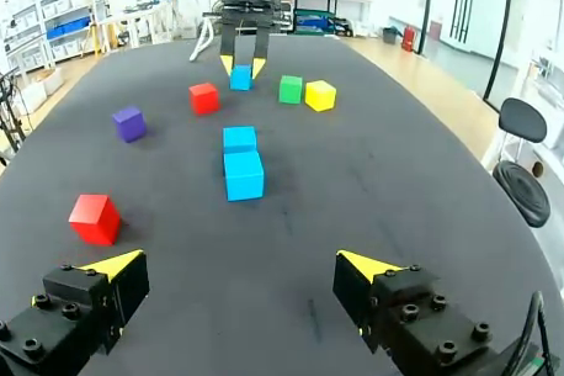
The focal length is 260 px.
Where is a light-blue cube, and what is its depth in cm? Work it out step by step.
Pixel: (244, 169)
Edges: (241, 152), (247, 198)
Span in the image = √((247 − 241)² + (198 − 152)²) = 46 px
Actual span ≈ 4.0 cm
Distance from the camera = focal length × actual span ÷ span in the image = 260 × 4.0 ÷ 46 = 22.6 cm
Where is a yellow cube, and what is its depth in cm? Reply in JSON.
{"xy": [320, 95], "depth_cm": 32.9}
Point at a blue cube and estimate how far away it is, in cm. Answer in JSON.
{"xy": [240, 73], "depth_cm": 38.3}
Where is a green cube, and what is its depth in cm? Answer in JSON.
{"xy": [290, 91], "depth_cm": 35.0}
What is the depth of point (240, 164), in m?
0.217
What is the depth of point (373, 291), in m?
0.068
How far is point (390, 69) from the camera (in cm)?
262.6
